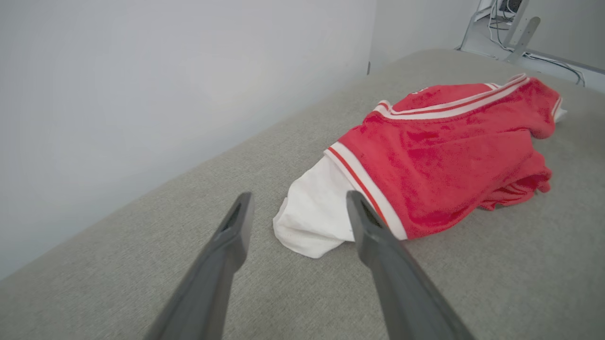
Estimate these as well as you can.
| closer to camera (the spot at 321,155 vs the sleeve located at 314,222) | The sleeve located at 314,222 |
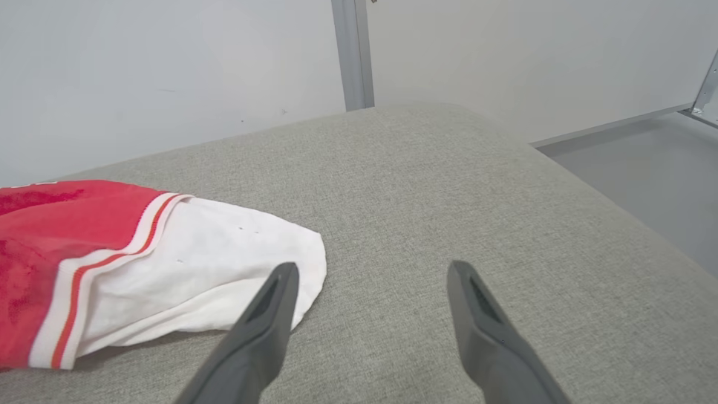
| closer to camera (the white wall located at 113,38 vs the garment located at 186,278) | The garment |
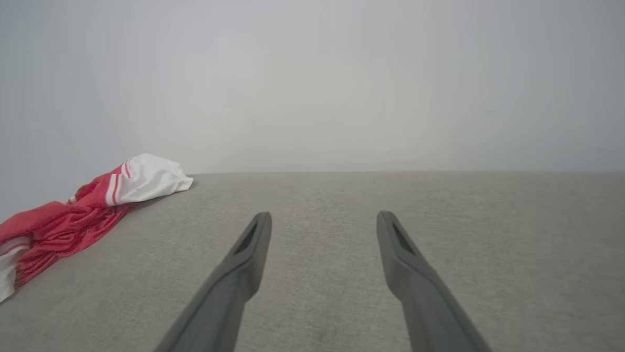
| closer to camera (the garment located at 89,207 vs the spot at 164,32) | The garment located at 89,207 |
